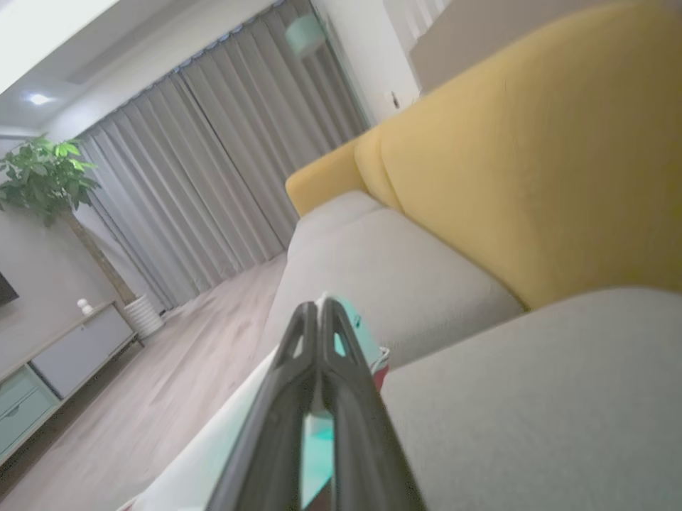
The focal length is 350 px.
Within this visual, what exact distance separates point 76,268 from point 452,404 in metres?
3.61

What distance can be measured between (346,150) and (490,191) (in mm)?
2284

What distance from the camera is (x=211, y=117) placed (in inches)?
137.73

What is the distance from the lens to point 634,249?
1.740 ft

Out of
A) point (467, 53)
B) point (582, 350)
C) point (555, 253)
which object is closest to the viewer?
point (582, 350)

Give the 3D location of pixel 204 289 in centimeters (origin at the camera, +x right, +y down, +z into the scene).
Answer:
(-156.5, 39.5, 389.9)

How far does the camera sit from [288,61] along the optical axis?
135.03 inches

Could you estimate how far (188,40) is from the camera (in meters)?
3.29

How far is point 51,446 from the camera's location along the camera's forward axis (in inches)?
71.47

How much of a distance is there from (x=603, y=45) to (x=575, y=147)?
5.03 inches

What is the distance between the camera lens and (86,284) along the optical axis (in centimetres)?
298.0

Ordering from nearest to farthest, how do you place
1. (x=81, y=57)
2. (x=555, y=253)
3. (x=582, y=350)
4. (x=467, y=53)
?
(x=582, y=350) < (x=555, y=253) < (x=467, y=53) < (x=81, y=57)

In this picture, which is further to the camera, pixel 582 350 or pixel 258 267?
pixel 258 267

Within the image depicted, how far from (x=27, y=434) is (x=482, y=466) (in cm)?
247.3

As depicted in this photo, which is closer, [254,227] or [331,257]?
[331,257]

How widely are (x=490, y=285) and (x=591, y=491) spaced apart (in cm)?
43.7

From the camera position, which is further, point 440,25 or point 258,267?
point 258,267

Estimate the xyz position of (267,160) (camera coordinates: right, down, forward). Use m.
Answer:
(-0.757, -0.967, 3.620)

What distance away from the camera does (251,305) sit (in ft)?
8.14

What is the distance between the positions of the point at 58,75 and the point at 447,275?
3.88 metres

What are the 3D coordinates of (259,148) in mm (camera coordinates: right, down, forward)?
(-830, -1081, 3590)

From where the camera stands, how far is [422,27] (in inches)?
63.39

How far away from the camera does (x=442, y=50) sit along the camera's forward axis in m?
1.32
